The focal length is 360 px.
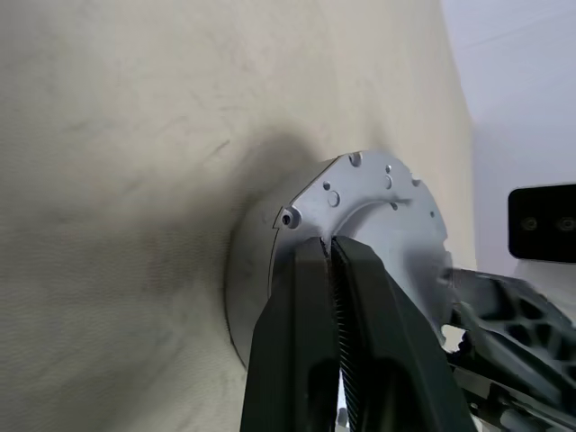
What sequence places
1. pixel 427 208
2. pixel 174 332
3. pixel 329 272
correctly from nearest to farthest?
pixel 329 272, pixel 174 332, pixel 427 208

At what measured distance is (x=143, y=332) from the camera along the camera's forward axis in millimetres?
103

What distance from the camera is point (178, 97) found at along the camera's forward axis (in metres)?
0.120

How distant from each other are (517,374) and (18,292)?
14.7 cm

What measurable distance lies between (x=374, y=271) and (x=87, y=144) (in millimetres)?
80

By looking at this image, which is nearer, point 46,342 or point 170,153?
point 46,342

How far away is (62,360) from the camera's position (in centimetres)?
8.6

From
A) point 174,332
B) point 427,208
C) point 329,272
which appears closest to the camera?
point 329,272

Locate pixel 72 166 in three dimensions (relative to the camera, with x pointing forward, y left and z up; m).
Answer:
(0.090, 0.055, 0.013)

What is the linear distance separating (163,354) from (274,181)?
8.4cm

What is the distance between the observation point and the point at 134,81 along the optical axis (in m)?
0.106

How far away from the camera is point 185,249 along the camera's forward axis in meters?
0.116

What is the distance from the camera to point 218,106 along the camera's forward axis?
0.136 meters

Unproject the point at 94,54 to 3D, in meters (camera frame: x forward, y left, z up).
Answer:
(0.097, 0.053, 0.045)

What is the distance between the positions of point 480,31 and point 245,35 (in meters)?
0.665

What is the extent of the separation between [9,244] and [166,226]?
0.041 m

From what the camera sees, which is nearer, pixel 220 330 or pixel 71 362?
pixel 71 362

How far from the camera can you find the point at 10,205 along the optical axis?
0.078 meters

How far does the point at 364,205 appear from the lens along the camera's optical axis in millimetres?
123

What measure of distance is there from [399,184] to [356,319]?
8.4 centimetres

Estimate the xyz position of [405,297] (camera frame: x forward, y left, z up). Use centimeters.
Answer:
(7.2, -2.4, -1.6)

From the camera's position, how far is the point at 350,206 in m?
0.119

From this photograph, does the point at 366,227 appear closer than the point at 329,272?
No
